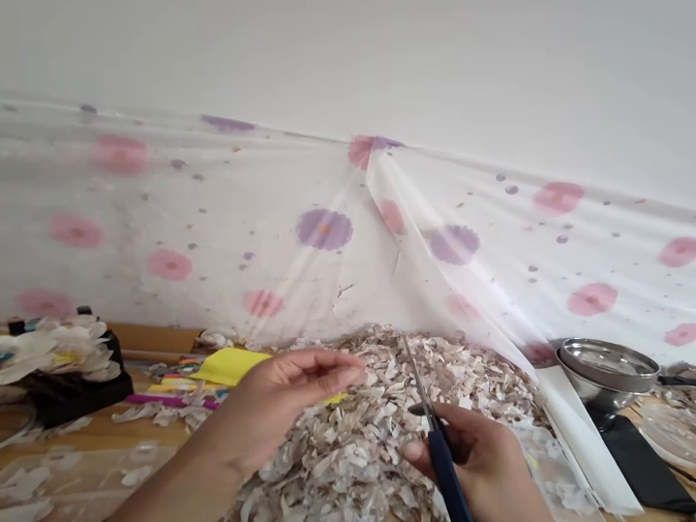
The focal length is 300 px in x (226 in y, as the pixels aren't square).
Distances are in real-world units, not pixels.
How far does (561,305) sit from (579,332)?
0.099 m

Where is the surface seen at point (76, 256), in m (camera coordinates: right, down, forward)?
(-0.463, -0.009, 0.612)

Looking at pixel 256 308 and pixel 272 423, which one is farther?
pixel 256 308

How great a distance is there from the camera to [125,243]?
0.583m

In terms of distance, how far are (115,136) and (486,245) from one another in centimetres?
59.8

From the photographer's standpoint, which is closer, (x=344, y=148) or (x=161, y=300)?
(x=344, y=148)

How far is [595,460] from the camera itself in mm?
357

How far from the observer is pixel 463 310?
474 millimetres

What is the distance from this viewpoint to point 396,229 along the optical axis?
0.499 m

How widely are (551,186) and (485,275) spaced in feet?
0.725

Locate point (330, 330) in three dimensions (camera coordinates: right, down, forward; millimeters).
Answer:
(-31, 185, 615)

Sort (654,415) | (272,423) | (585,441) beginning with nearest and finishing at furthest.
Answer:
(272,423) → (585,441) → (654,415)

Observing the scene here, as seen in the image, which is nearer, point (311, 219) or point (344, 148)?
point (344, 148)

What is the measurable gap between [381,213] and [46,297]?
0.673 m

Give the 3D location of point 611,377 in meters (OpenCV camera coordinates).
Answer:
(0.455, 0.267, 0.449)

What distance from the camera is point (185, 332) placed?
624mm

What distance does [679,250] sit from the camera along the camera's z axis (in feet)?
1.547

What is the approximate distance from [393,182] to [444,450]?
0.428 metres

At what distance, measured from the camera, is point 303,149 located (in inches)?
18.76

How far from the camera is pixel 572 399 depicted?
0.455 metres

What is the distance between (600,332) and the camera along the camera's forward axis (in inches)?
21.80

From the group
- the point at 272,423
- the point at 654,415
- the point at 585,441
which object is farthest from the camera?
the point at 654,415

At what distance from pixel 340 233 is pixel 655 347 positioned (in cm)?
74.7
